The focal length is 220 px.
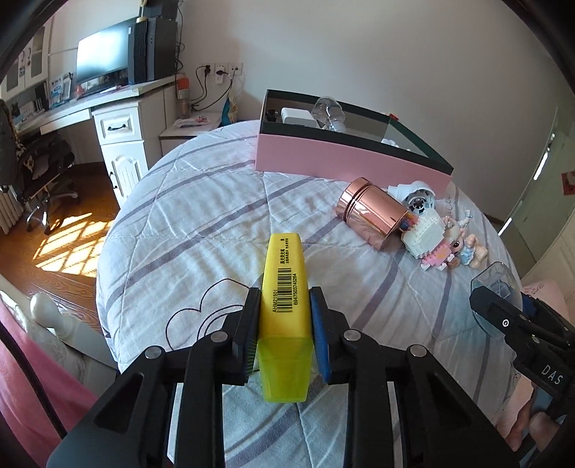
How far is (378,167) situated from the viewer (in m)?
0.243

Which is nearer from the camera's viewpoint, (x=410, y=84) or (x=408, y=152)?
(x=408, y=152)

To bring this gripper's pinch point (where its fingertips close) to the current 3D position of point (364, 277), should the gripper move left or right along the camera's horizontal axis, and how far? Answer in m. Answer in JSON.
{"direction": "right", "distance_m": 0.062}

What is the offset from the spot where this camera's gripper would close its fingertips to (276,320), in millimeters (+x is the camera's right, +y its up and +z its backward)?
(-3, -4, 33)

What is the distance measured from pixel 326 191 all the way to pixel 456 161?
2.017 meters

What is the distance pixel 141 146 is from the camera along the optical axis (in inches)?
32.21

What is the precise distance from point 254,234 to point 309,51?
4.420 ft

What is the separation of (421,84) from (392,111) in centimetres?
32.3

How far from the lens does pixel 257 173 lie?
0.236 m

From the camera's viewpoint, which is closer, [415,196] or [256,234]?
[256,234]

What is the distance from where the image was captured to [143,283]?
0.407 ft

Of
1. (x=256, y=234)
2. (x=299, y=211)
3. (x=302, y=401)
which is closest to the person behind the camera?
(x=302, y=401)

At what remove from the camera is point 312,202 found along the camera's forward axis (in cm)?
21.2

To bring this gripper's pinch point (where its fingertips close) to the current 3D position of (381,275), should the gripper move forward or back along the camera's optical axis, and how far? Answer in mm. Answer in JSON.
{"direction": "forward", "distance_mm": 30}

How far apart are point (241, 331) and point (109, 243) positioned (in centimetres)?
14.7

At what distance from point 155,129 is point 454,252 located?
121.7 cm

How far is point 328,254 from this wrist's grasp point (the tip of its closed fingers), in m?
0.055

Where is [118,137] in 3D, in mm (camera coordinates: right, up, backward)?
(-783, 474, -754)

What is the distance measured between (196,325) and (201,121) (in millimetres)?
1198

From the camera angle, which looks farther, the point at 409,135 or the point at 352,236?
the point at 409,135

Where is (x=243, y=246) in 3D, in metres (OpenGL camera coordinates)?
(-0.028, -0.007, -0.159)

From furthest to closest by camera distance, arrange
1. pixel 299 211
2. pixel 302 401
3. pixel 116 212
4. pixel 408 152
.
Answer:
pixel 116 212 → pixel 408 152 → pixel 299 211 → pixel 302 401

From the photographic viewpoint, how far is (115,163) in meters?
0.852

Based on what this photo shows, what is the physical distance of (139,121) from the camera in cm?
72.6

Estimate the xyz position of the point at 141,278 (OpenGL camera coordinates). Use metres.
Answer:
(-0.096, -0.028, -0.126)

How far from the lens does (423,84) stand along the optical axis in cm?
102.6

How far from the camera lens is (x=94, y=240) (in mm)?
930
